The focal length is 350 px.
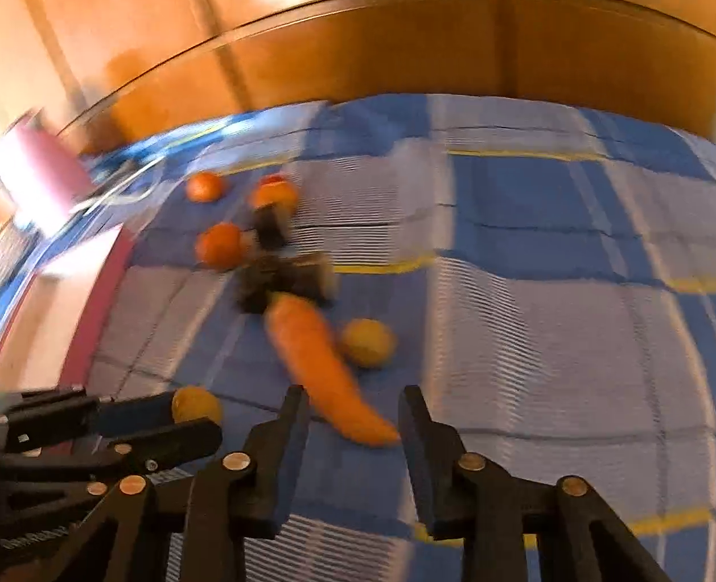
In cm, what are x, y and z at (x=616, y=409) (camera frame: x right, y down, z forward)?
(13.2, 5.9, 13.5)

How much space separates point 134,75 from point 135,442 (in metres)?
0.622

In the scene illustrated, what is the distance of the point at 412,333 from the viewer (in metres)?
0.192

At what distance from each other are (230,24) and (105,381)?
1.577 feet

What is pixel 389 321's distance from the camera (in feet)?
0.669

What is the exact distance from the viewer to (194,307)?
250mm

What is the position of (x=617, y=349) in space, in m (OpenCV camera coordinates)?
(0.147, 0.032, 0.156)

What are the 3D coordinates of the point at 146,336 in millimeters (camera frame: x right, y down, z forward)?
(-167, 35, 240)

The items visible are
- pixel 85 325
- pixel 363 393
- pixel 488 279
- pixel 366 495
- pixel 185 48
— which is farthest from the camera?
pixel 185 48

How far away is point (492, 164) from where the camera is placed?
287 mm

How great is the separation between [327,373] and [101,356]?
0.702ft

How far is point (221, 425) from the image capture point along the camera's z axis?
0.178 meters

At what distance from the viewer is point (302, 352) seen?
177 millimetres

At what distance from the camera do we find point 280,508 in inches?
2.69

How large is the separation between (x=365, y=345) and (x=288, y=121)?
0.352 m

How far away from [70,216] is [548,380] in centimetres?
70.4

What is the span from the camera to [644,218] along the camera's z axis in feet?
0.694

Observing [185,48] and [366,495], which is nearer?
[366,495]

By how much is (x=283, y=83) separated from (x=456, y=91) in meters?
0.246

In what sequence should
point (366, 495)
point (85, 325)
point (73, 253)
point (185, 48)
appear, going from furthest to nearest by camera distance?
point (185, 48)
point (73, 253)
point (85, 325)
point (366, 495)

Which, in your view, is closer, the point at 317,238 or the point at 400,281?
the point at 400,281

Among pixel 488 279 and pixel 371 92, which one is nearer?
pixel 488 279

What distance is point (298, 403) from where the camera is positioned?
0.106 meters
